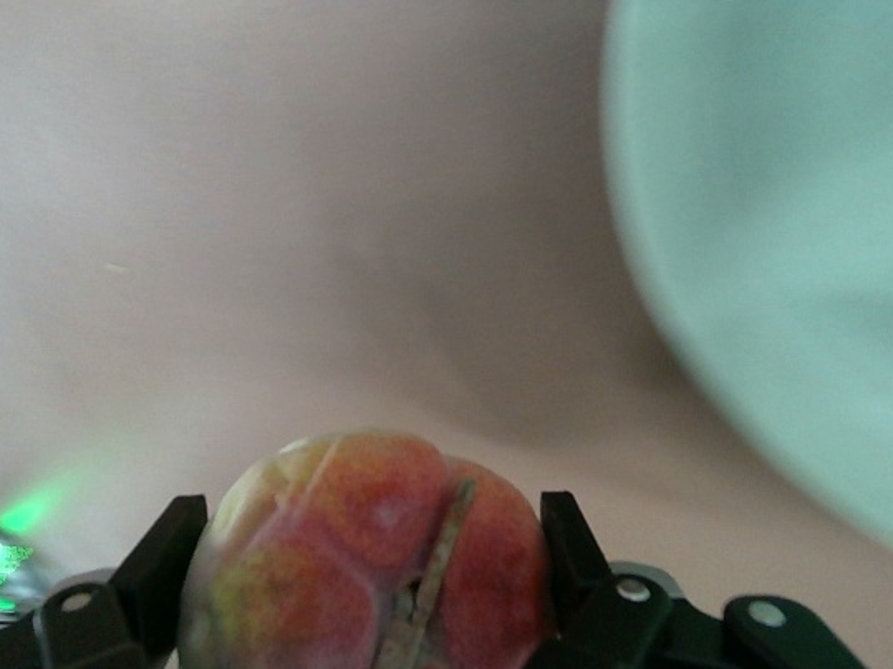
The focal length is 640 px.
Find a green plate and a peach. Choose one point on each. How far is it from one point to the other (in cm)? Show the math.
Green plate: pixel (774, 58), depth ~ 12.4 cm
Peach: pixel (318, 543), depth ~ 11.4 cm
Gap in the image plane ~ 12.6 cm
Depth gap = 12.4 - 11.4 = 1.0 cm
Total distance = sqrt(gap in the image plane**2 + depth gap**2) = sqrt(12.6**2 + 1.0**2) = 12.6 cm
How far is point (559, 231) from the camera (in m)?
0.182
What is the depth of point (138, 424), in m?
0.443
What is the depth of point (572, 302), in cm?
19.3
